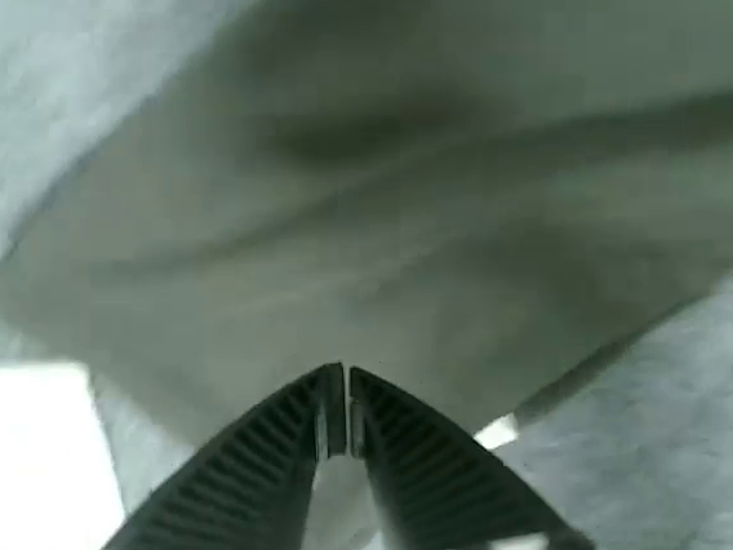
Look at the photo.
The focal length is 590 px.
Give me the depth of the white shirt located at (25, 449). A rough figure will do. 21 cm or so.
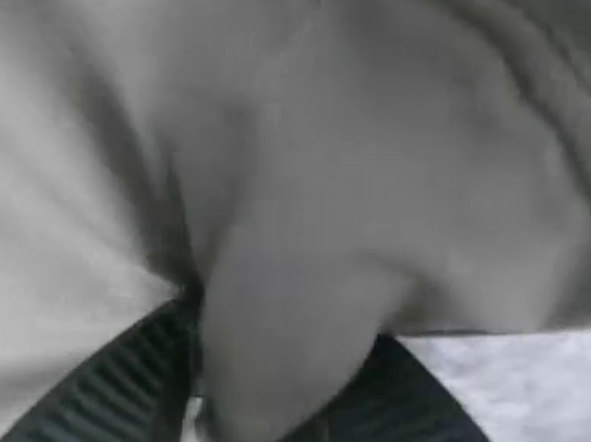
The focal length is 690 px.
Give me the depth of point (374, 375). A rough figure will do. 11 cm or so.
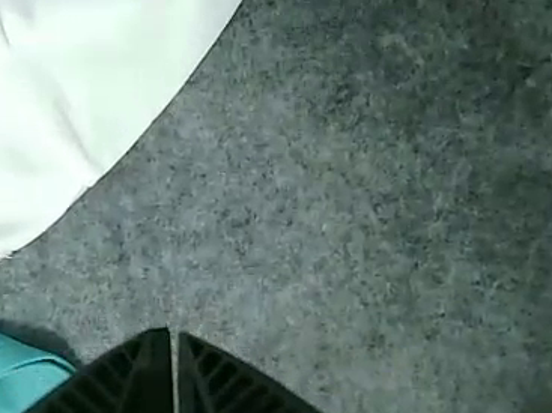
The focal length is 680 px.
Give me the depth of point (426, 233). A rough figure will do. 23 cm or so.
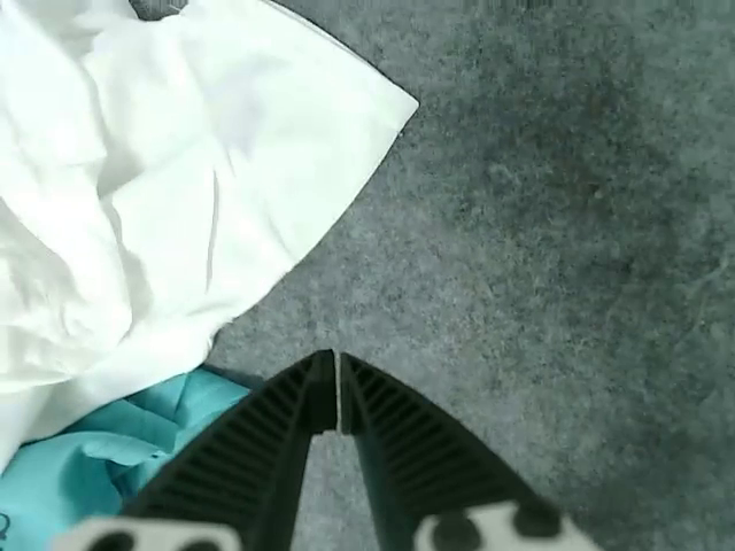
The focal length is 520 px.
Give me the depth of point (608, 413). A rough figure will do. 25 cm or so.
